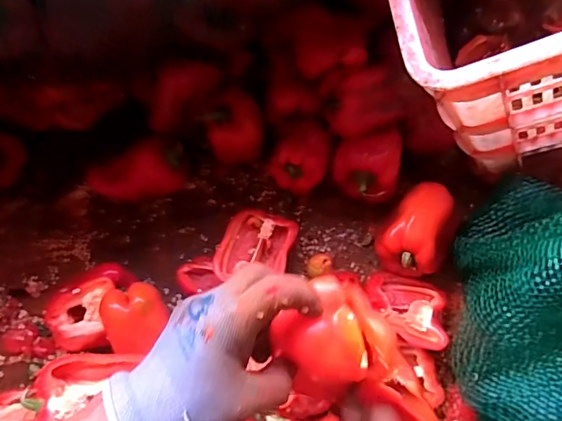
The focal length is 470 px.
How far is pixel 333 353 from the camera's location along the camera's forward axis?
0.305 meters

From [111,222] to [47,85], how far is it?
182 millimetres

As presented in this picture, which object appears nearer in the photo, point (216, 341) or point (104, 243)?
point (216, 341)

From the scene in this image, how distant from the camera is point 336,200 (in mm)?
628

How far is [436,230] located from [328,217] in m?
0.149

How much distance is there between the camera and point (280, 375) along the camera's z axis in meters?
0.299

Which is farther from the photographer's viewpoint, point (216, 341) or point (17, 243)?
point (17, 243)

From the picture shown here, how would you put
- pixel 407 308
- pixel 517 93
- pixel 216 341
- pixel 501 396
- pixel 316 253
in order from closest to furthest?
1. pixel 216 341
2. pixel 517 93
3. pixel 501 396
4. pixel 407 308
5. pixel 316 253

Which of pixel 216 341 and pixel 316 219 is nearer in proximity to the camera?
pixel 216 341

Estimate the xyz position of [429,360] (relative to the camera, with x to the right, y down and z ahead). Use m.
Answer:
(0.163, 0.165, 0.519)

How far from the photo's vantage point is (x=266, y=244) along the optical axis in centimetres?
55.6

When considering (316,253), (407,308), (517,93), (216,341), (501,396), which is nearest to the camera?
(216,341)

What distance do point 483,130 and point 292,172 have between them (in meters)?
0.215

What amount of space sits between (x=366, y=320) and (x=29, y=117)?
464mm

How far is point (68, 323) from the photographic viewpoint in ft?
1.737

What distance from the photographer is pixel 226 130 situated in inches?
21.75

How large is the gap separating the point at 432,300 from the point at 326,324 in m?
0.282

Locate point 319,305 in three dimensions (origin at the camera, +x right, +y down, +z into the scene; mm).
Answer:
(24, 61, 300)

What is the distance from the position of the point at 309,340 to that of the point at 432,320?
271 millimetres

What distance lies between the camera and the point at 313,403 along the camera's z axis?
0.496 metres

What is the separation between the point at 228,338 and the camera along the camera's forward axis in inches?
10.94

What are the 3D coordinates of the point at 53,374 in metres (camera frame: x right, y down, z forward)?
(-0.207, 0.150, 0.430)

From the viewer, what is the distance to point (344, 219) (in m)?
0.618
